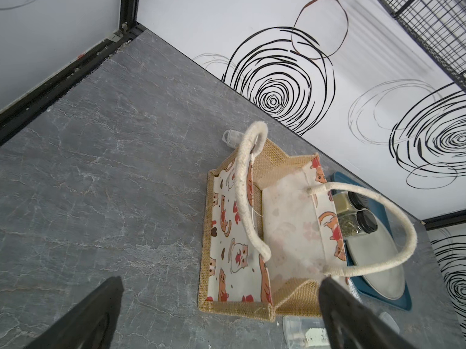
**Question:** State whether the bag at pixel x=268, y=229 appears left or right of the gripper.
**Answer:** That's right.

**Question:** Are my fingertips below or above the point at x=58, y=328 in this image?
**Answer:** In the image, the fingertips are above the point at x=58, y=328.

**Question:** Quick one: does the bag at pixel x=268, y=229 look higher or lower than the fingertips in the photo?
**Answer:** The bag at pixel x=268, y=229 is higher in the photo.

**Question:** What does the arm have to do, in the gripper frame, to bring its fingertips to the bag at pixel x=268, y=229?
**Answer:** Go 0.089 m to the right, 0.180 m down and 0.231 m forward.

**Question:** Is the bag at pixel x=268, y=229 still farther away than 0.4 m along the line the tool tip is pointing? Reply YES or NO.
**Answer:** NO

